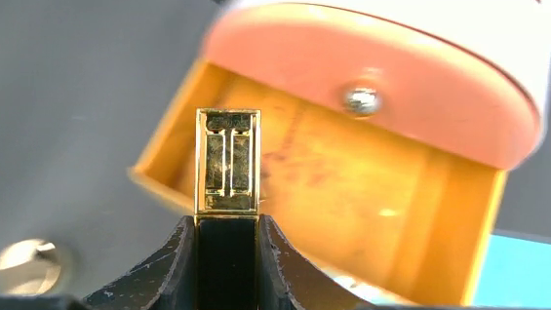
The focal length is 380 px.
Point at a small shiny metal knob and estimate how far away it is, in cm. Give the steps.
Pixel: (363, 100)
Edge pixels: (344, 101), (380, 101)
Size in the image = 380 - 344 = 36 px
Real size ~ 2.0 cm
Distance from the camera = focal length * real size / size in the image = 380 * 2.0 / 36 = 21.1 cm
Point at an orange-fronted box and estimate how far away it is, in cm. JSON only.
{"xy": [393, 212], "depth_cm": 31.1}
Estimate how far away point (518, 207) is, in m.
0.411
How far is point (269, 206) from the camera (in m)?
0.314
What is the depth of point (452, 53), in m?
0.177
